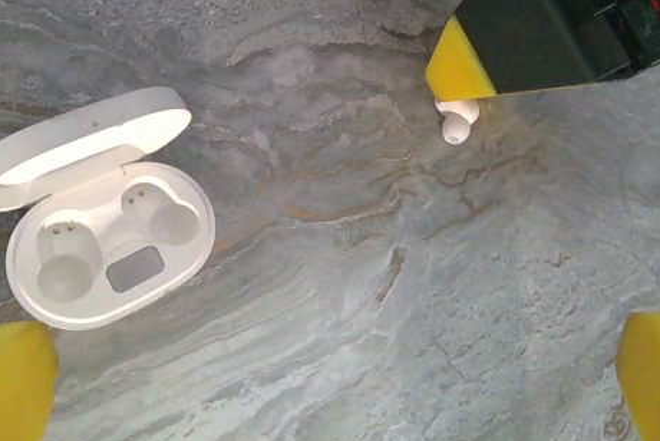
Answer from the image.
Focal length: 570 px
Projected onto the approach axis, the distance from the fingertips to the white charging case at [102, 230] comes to 0.066m.
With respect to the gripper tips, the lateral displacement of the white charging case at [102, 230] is 0.067m to the left.
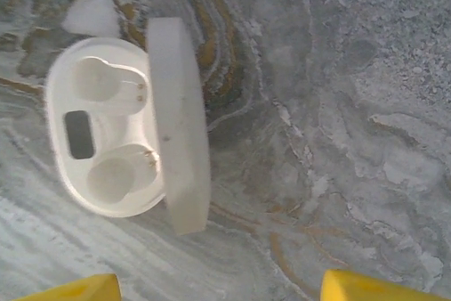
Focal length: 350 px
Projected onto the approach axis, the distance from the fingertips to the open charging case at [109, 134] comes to 0.037m.
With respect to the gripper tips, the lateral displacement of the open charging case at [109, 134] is 0.036m to the left.
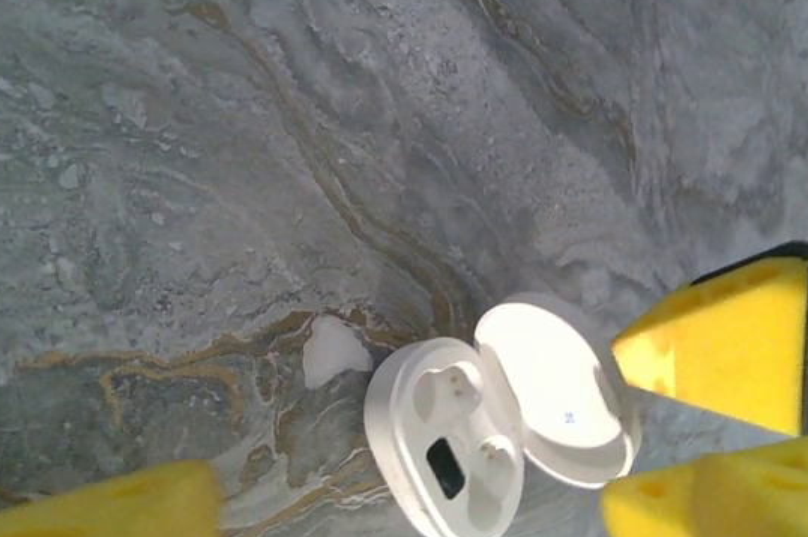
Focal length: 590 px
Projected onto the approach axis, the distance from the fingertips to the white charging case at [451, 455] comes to 0.049m.
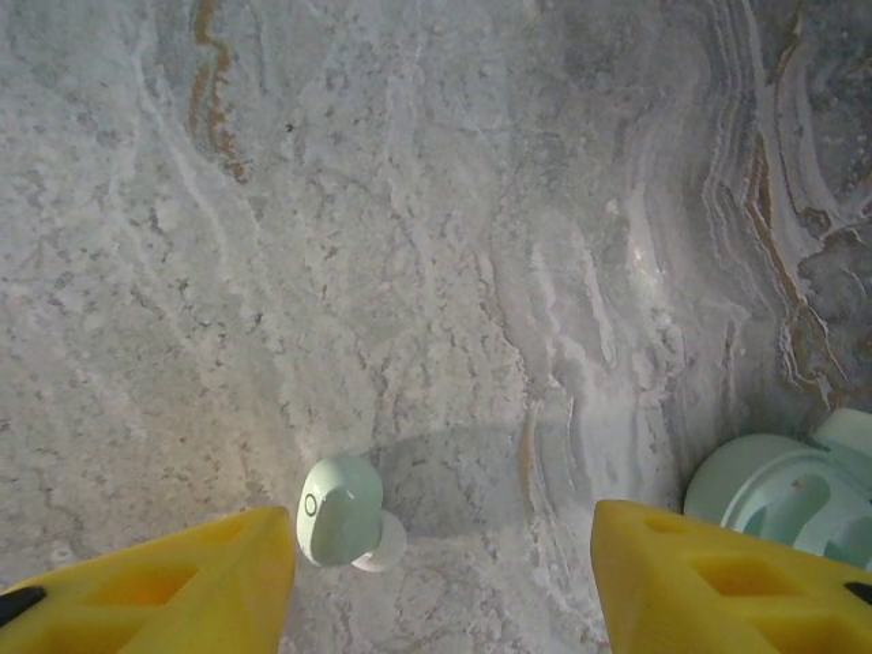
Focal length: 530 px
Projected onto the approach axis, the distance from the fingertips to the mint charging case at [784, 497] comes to 0.024m.
